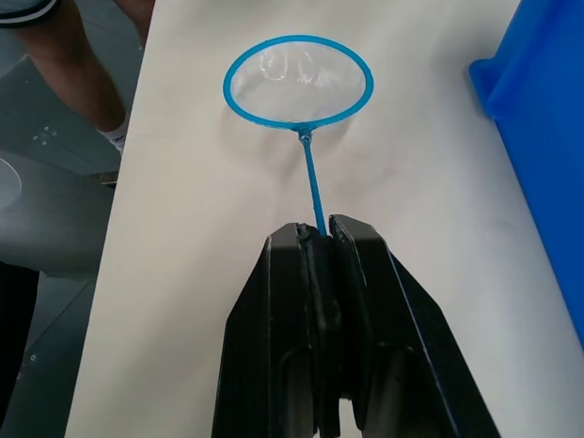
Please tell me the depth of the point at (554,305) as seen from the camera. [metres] Around 0.168 m
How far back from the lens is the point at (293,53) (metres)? Around 0.202 m
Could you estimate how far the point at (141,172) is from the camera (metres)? Around 0.194 m
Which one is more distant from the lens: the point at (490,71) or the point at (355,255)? The point at (490,71)
